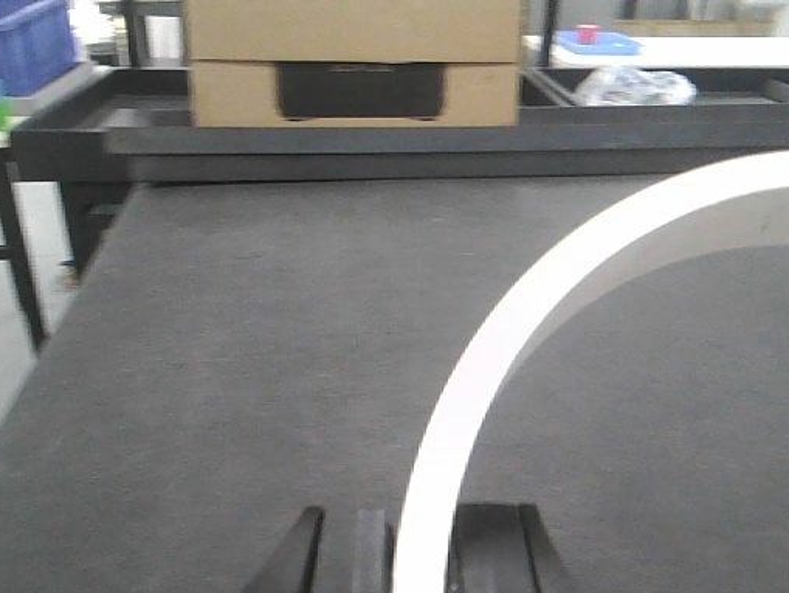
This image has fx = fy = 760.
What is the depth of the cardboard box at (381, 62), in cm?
105.7
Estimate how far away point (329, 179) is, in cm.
113.1
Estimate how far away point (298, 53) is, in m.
1.070
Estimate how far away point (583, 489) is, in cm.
52.7
